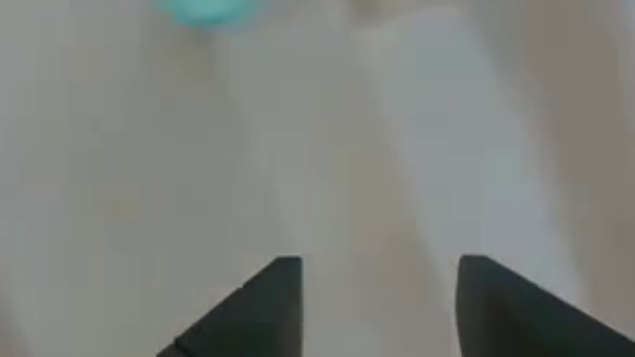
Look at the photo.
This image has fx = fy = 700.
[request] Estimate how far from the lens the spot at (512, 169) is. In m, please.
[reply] Close to 0.229 m.
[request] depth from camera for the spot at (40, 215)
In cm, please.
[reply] The spot at (40, 215) sits about 22.5 cm away.
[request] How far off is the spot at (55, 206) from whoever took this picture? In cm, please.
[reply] Maybe 22.4 cm.
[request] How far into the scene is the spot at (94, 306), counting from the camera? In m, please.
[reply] It's 0.233 m away.
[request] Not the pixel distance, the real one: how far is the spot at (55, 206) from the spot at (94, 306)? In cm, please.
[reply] Best guess: 3.6 cm.
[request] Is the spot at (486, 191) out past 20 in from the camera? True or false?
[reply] False
